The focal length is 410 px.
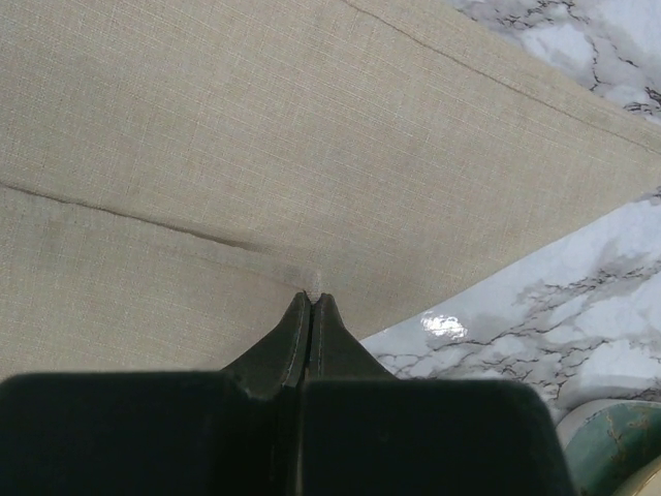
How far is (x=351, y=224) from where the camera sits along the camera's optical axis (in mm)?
208

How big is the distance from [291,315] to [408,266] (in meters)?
0.115

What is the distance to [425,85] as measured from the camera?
0.199 meters

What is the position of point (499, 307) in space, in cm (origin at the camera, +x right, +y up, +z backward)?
(9.9, -3.2, -24.0)

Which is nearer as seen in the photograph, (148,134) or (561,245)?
(148,134)

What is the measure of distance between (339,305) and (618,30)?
20.9cm

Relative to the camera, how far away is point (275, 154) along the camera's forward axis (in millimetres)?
191

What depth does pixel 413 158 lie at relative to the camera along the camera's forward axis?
0.678 feet

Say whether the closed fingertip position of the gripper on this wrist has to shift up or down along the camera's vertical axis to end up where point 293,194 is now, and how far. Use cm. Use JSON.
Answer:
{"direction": "up", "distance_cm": 4.7}

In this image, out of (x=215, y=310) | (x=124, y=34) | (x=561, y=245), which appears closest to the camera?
(x=124, y=34)

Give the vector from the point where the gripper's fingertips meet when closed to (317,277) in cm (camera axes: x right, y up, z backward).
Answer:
(-0.2, 0.6, -6.0)

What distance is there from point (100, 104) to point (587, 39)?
9.53 inches

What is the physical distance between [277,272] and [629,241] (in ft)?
0.712

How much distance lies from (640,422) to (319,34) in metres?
0.326

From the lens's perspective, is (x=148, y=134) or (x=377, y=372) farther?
(x=148, y=134)

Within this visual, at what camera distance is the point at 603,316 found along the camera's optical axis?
258mm

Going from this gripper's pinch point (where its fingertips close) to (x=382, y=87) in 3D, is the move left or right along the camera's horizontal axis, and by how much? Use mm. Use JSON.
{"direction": "right", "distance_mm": 30}

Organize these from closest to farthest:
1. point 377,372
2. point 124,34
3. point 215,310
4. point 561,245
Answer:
point 377,372
point 124,34
point 215,310
point 561,245

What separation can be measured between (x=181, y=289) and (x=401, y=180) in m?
0.122

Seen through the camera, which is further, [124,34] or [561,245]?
[561,245]

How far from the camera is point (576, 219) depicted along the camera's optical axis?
9.28 inches

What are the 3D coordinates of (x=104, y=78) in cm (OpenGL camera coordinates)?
(-9.7, 7.4, -16.9)

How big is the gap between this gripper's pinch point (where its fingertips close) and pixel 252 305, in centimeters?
6.5

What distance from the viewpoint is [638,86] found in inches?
8.81

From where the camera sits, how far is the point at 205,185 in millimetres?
188

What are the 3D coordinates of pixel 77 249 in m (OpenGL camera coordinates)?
(-0.115, 0.002, -0.181)

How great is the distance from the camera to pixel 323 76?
7.41 inches
